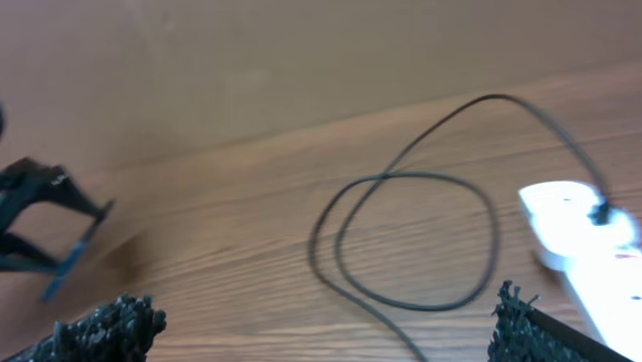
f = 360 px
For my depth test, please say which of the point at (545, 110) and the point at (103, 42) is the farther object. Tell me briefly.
The point at (103, 42) sits farther back.
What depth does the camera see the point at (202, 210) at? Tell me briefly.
About 54.8 cm from the camera.
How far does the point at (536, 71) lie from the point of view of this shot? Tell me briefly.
Roughly 55.8 cm.
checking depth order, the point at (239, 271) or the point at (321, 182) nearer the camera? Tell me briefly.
The point at (239, 271) is closer.
